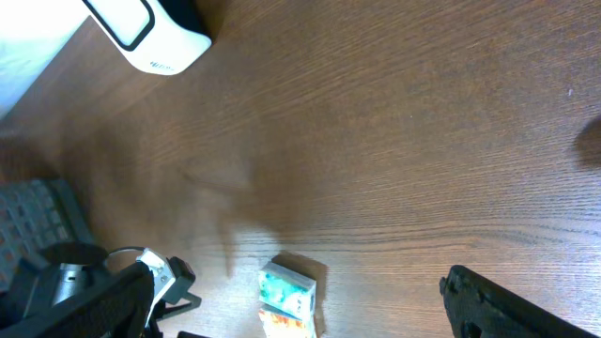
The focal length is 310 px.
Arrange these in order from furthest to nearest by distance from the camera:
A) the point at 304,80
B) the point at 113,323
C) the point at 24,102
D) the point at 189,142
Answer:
1. the point at 24,102
2. the point at 189,142
3. the point at 304,80
4. the point at 113,323

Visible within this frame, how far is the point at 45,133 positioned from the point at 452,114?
804mm

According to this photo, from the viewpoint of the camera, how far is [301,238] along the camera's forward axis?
0.376 m

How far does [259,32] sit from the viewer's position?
32.4 centimetres

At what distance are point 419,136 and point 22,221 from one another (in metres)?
0.742

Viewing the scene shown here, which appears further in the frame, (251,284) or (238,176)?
(251,284)

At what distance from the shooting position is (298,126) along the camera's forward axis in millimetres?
332

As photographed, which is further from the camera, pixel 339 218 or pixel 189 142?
pixel 189 142

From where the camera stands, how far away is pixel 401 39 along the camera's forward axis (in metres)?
0.257

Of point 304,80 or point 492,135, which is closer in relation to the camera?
point 492,135

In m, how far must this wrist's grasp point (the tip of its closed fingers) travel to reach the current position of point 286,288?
0.304

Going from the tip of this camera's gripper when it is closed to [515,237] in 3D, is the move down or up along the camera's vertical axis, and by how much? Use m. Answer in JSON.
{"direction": "down", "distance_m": 0.023}

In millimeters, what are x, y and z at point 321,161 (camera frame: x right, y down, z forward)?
(26, -8, 330)

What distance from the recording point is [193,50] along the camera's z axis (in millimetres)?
355

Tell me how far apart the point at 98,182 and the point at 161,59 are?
0.387 m

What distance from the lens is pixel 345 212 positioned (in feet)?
1.094

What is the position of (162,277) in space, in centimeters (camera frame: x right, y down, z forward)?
(-15.7, 12.7, 35.1)

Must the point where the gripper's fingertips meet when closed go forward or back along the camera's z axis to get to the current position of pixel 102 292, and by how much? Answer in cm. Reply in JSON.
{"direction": "back", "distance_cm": 2.2}

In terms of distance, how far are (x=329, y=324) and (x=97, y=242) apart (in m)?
0.581

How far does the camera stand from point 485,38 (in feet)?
0.747

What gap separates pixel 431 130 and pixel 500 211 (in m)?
0.089

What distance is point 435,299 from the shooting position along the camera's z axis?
0.309 metres

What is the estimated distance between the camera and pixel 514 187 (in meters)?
0.245

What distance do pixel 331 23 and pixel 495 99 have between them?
6.06 inches

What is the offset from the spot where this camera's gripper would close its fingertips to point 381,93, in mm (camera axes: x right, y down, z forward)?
(77, -103, 183)

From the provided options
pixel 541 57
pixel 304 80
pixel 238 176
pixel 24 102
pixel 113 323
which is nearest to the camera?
pixel 113 323

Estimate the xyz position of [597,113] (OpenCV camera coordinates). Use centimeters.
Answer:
(20.6, -3.8, 20.8)
